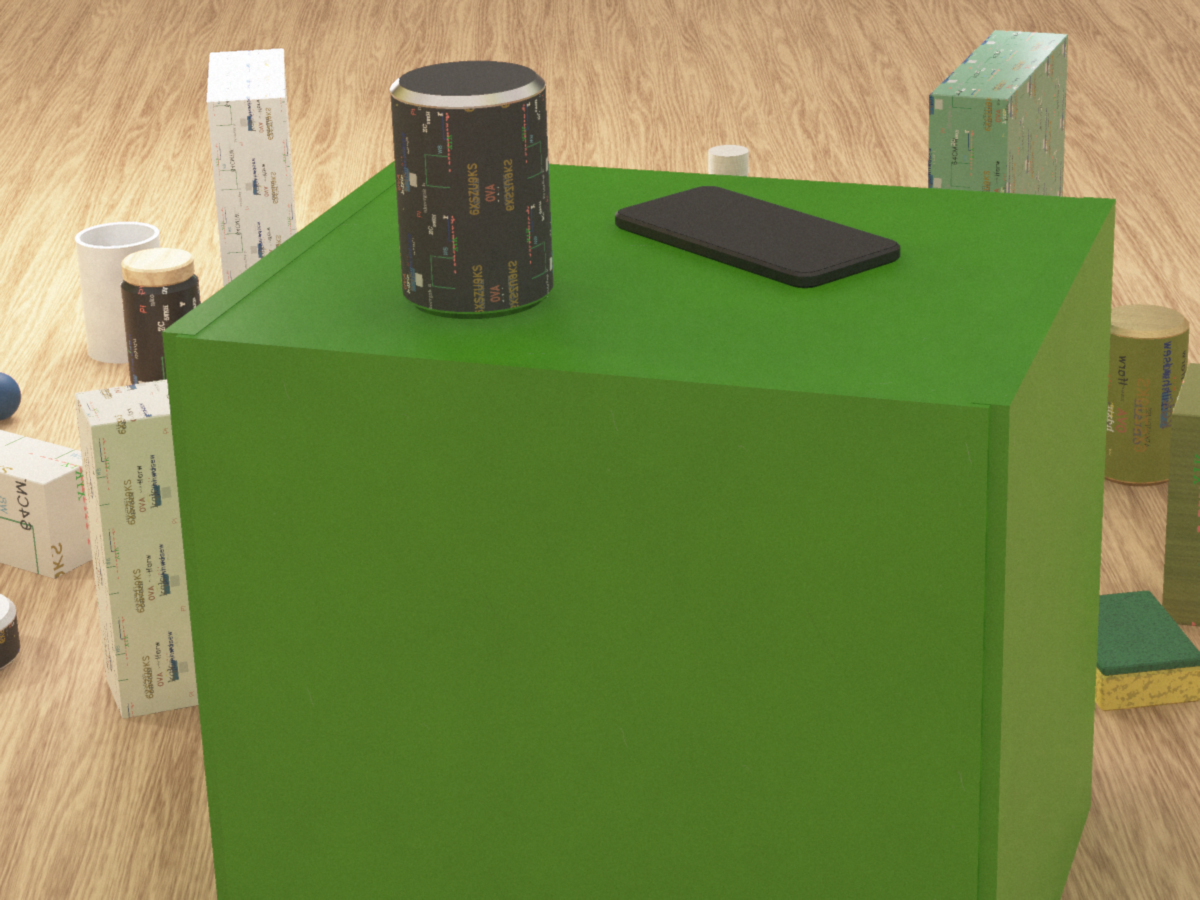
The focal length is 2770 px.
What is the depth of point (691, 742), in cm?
131.3
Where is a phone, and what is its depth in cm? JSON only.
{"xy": [758, 236], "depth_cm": 140.7}
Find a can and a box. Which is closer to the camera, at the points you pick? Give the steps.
Can: pixel (1143, 391), depth ~ 201.1 cm
Box: pixel (250, 156), depth ~ 233.5 cm
Depths: 201.1 < 233.5
Closer to the camera: can
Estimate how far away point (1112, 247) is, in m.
1.478
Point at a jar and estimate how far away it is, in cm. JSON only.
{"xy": [155, 305], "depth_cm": 224.4}
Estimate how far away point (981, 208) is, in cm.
146.6
